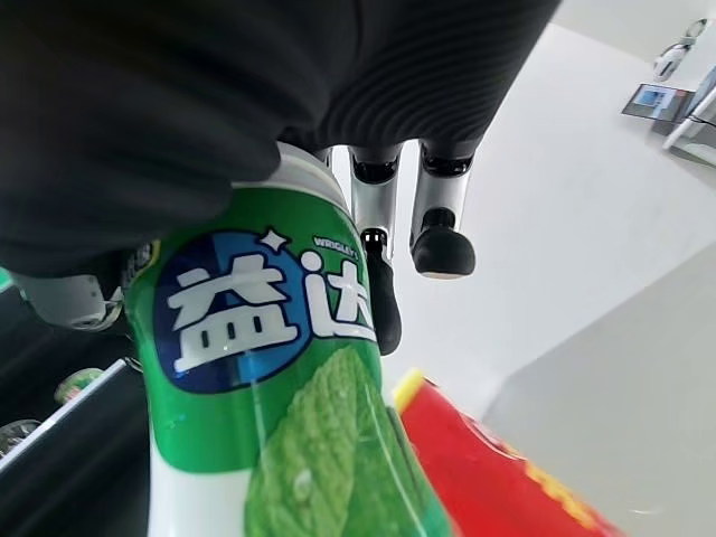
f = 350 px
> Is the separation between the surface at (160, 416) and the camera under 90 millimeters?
Yep
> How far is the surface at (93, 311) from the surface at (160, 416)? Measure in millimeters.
Around 44 millimeters, point to point.
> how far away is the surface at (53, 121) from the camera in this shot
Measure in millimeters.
It's roughly 46 millimeters from the lens.
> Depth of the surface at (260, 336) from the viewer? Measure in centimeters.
That's 6.8 centimeters.
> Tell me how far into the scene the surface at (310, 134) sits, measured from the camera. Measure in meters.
Looks like 0.082 meters.
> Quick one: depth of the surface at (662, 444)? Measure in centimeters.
34.9 centimeters.
